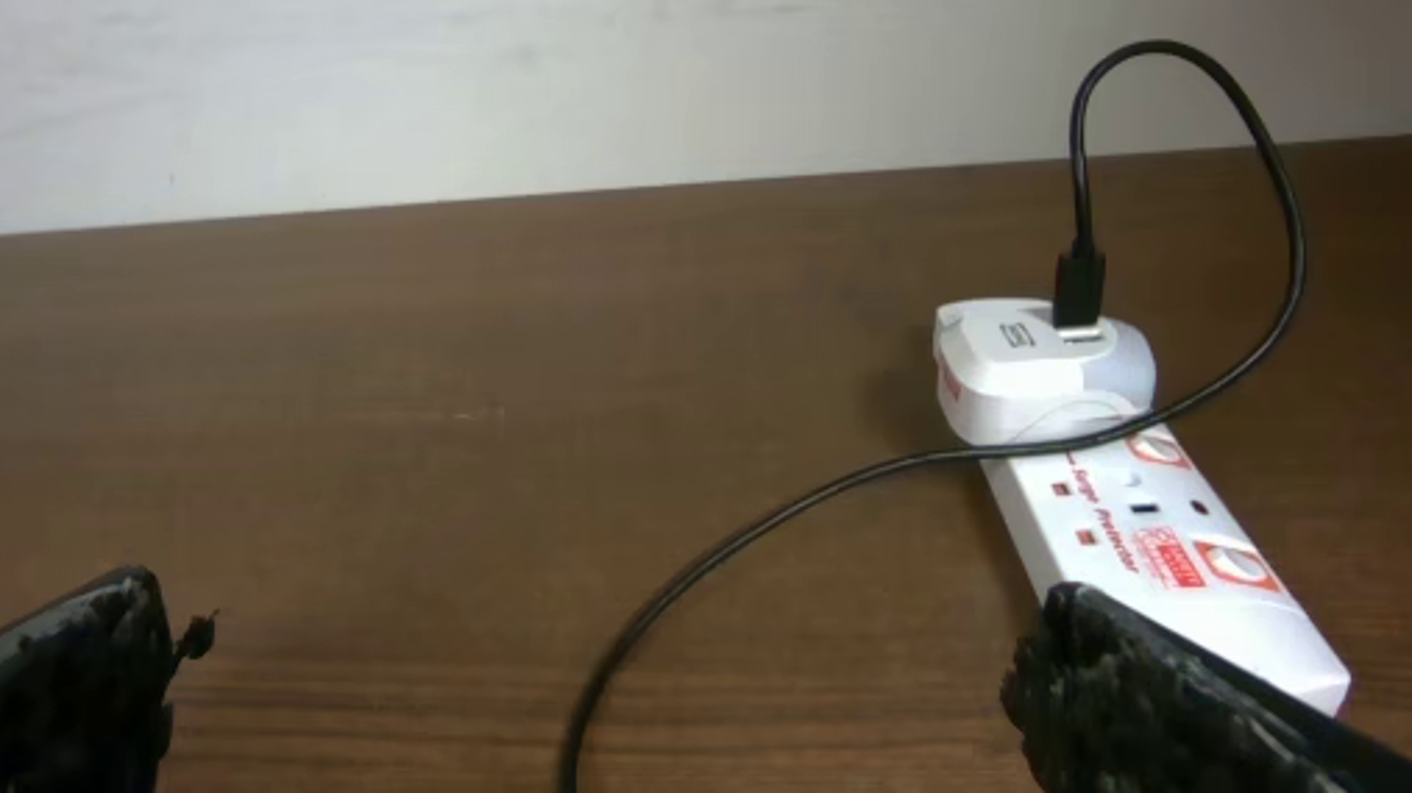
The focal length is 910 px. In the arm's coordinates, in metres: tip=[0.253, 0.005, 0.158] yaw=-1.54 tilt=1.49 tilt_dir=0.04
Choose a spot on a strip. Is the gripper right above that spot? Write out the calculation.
Strip: pixel (1151, 549)
Where the gripper would land: below the picture
Error right in the picture ≈ 0.150 m
Error up in the picture ≈ 0.136 m
Picture right, in the arm's axes = (cos(yaw), sin(yaw)) = (cos(-1.54), sin(-1.54)) = (0.031, -1.000)
Picture up, in the arm's axes = (-sin(yaw), cos(yaw)) = (1.000, 0.031)
Move = error right × picture right + error up × picture up = 0.150 × (0.031, -1.000) + 0.136 × (1.000, 0.031) = (0.141, -0.146) m
Goal = tip + move = (0.253, 0.005) + (0.141, -0.146) = (0.394, -0.141) m
Distance to move = √(0.141² + (-0.146)²) = 0.203 m
Lined up (within 0.02 m)? 0.203 ≥ 0.02, so no
